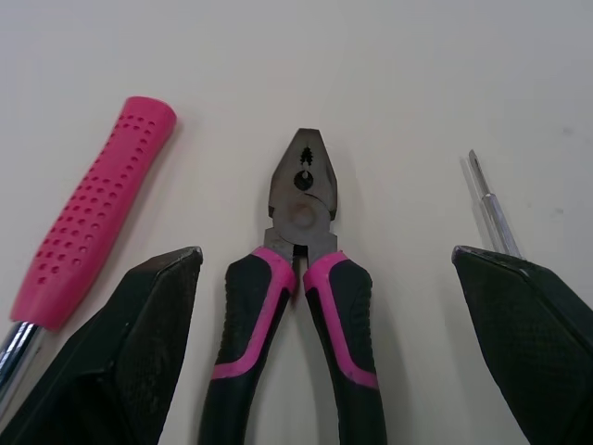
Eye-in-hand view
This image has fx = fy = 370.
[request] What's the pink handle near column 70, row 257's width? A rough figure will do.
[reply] ~0.02 meters
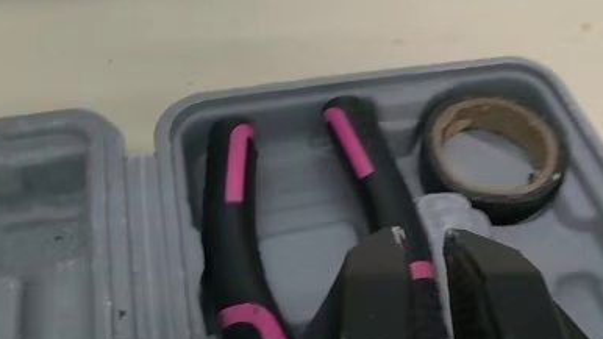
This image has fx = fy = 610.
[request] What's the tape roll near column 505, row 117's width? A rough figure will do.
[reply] ~0.04 meters
